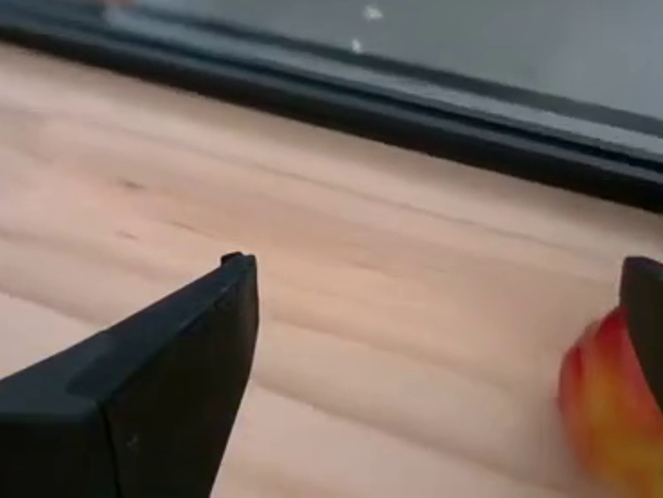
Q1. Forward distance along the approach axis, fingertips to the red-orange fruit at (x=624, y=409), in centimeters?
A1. About 4.8 cm.

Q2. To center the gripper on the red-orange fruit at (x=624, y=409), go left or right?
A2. Looks like right.

